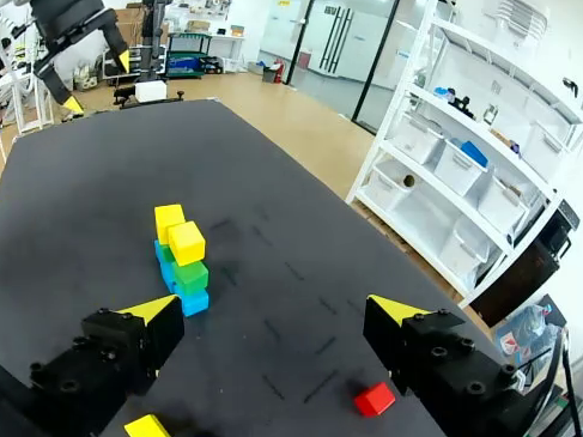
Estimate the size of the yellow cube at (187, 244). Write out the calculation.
Real span ≈ 4.0 cm
Endpoints: (180, 223), (193, 261)
Span in the image = √((193 − 180)² + (261 − 223)²) = 40 px
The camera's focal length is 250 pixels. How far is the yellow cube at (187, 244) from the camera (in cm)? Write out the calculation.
Depth = focal length × real span ÷ span in the image = 250 × 4.0 ÷ 40 = 25.0 cm
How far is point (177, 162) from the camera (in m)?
0.474
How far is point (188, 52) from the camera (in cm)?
323.8
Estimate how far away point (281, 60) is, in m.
3.770
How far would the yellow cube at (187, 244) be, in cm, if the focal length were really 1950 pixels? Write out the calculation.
Depth = focal length × real span ÷ span in the image = 1950 × 4.0 ÷ 40 = 195.0 cm
